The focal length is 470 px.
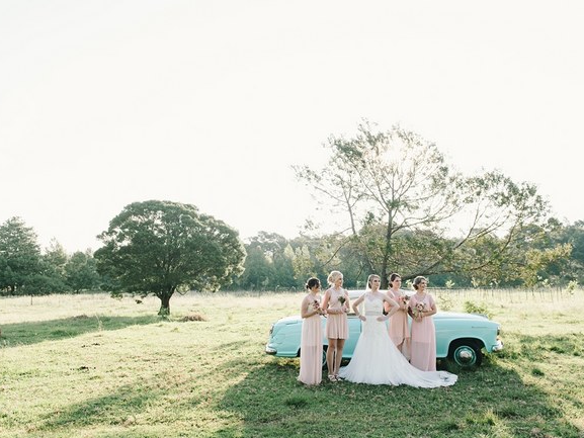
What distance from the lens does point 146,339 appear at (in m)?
15.9

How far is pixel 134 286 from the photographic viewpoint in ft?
83.5

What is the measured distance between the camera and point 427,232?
16.4 m

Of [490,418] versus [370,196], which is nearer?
[490,418]

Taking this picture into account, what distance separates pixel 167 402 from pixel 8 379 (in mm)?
4633

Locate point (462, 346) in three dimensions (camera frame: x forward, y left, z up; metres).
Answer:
(10.35, -3.73, -2.80)

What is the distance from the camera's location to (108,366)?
11.6m

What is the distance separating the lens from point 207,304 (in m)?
30.9

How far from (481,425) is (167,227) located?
859 inches

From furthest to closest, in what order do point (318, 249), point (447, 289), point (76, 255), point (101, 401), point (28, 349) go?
1. point (76, 255)
2. point (447, 289)
3. point (318, 249)
4. point (28, 349)
5. point (101, 401)

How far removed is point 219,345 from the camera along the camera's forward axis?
46.4 ft

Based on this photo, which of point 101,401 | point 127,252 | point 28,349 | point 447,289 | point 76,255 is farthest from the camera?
point 76,255

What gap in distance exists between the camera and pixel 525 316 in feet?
71.7

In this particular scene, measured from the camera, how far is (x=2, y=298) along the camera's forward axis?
39.9 metres

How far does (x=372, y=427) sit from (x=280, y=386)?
2840 millimetres

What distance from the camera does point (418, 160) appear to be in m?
16.4

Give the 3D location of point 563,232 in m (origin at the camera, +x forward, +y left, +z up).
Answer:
(15.76, -9.09, -0.44)

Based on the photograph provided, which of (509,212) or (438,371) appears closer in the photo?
(438,371)

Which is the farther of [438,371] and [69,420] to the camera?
[438,371]

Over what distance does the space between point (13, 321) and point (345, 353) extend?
19443 mm

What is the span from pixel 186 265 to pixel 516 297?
954 inches

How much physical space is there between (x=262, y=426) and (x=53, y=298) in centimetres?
3622

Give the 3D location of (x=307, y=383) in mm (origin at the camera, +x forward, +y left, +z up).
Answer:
(9090, -292, -3165)
